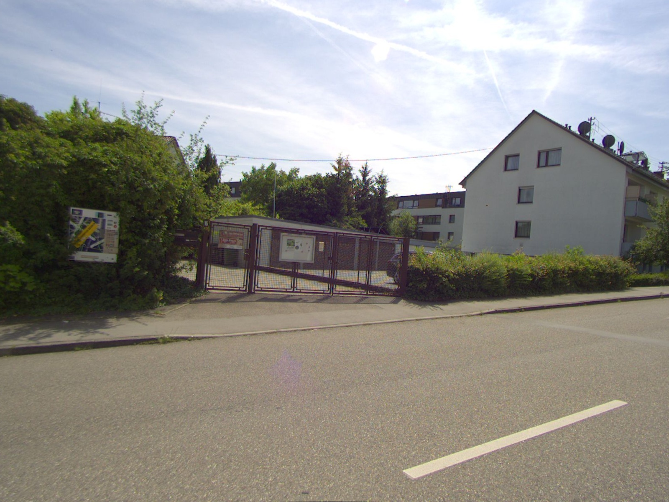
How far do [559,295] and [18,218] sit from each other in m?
14.5

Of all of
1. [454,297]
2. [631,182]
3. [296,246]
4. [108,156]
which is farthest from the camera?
[631,182]

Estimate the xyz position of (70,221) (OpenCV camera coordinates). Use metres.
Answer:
(-5.30, -0.55, 8.23)

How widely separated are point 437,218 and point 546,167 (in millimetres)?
40433

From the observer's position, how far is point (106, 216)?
8443 mm

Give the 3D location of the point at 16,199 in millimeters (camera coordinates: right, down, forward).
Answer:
(-6107, -955, 7889)

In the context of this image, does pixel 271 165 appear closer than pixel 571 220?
No

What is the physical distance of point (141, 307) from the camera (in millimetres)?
8460

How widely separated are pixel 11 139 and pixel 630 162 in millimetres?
36790

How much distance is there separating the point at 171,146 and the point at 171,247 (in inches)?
96.0

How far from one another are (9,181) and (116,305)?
9.67ft

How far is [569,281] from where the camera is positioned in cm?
1524

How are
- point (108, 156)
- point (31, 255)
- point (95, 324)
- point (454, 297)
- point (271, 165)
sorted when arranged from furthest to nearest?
point (271, 165) > point (454, 297) > point (108, 156) > point (31, 255) > point (95, 324)

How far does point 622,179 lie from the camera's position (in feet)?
91.7

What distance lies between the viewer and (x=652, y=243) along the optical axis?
22.1 m

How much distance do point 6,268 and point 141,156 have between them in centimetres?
325

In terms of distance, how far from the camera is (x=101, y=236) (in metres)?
8.46

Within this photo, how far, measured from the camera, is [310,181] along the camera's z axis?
35554 millimetres

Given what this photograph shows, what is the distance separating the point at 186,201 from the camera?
952cm

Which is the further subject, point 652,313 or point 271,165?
point 271,165

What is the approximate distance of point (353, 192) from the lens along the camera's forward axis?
126 feet

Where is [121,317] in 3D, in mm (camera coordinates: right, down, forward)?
(-3987, 1201, 7662)
